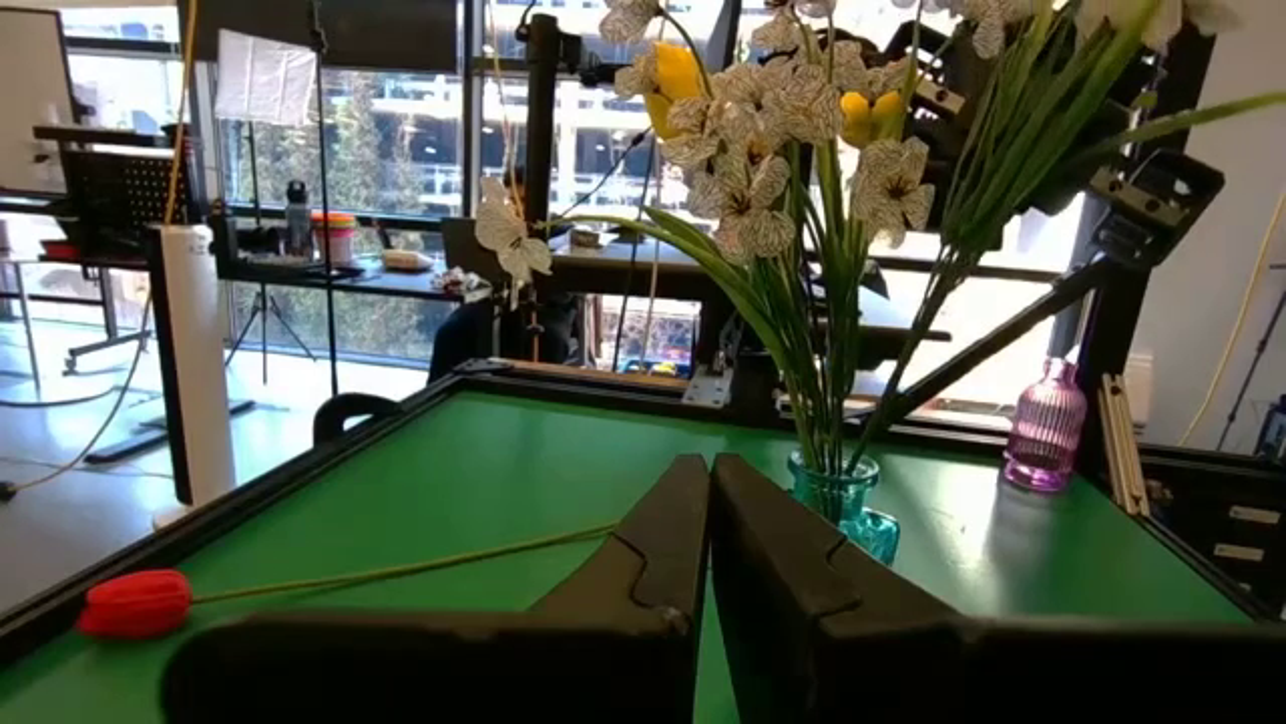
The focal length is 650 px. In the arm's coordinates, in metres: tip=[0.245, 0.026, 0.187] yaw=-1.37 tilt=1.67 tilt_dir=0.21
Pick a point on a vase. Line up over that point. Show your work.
Vase: at (844, 501)
Where the gripper would land: below the picture
Error right in the picture ≈ 0.093 m
Error up in the picture ≈ 0.194 m
Picture right, in the arm's axes = (cos(yaw), sin(yaw)) = (cos(-1.37), sin(-1.37)) = (0.199, -0.980)
Picture up, in the arm's axes = (-sin(yaw), cos(yaw)) = (0.980, 0.199)
Move = error right × picture right + error up × picture up = 0.093 × (0.199, -0.980) + 0.194 × (0.980, 0.199) = (0.209, -0.053) m
Goal = tip + move = (0.245, 0.026) + (0.209, -0.053) = (0.454, -0.027) m
Length of the move = √(0.209² + (-0.053)²) = 0.216 m
Already lined up (within 0.02 m)? 0.216 ≥ 0.02, so no
